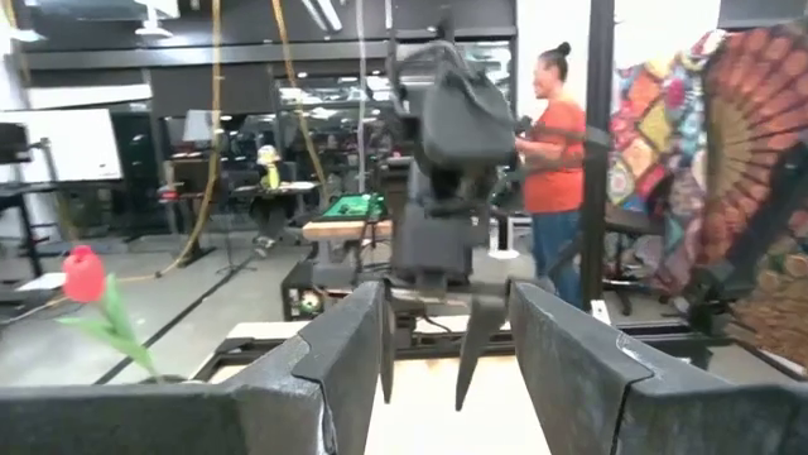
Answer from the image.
Align with the flower seen at (82, 266): left or right?
left
How far must the jaws travel forward to reach the level of the flower seen at (82, 266)?
10 in
